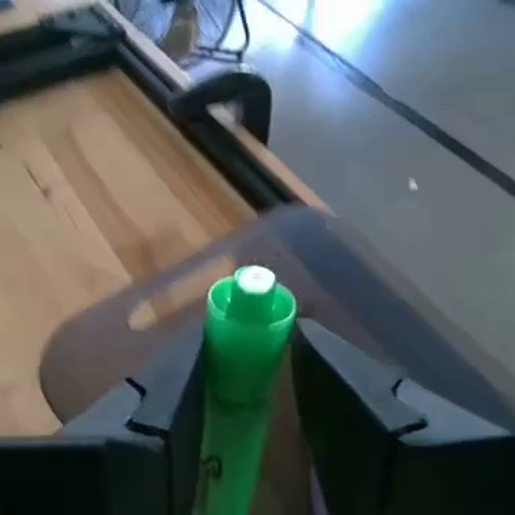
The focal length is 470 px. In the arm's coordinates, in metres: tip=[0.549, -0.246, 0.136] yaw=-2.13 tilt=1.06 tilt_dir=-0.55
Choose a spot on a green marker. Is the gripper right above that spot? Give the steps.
Green marker: pixel (246, 332)
Where the gripper would land: (253, 338)
Gap right in the picture ≈ -0.003 m
Gap up in the picture ≈ -0.009 m
Picture right, in the arm's axes = (cos(yaw), sin(yaw)) = (cos(-2.13), sin(-2.13)) = (-0.531, -0.848)
Picture up, in the arm's axes = (-sin(yaw), cos(yaw)) = (0.848, -0.531)
Move = gap right × picture right + gap up × picture up = -0.003 × (-0.531, -0.848) + (-0.009) × (0.848, -0.531) = (-0.006, 0.007) m
New position = tip + move = (0.549, -0.246) + (-0.006, 0.007) = (0.543, -0.239) m
Distance to move = √((-0.006)² + 0.007²) = 0.009 m
Lined up (within 0.02 m)? 0.009 < 0.02, so yes
